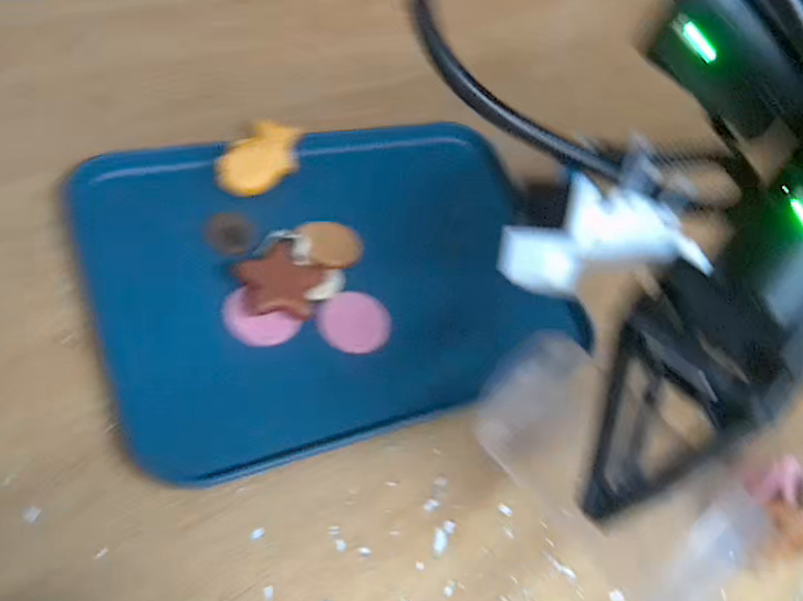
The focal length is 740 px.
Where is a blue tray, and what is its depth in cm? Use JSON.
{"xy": [229, 410], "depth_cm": 41.8}
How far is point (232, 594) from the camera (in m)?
0.372
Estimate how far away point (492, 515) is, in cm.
44.0
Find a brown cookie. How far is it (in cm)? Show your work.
Pixel: (273, 276)
Opposite edges: (235, 275), (316, 284)
Size in the image = sqrt((316 - 235)^2 + (284 - 275)^2) = 81 px
Real size: about 4.9 cm
Distance from the camera = focal length * real size / size in the image = 740 * 4.9 / 81 = 44.8 cm
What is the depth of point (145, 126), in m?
0.503
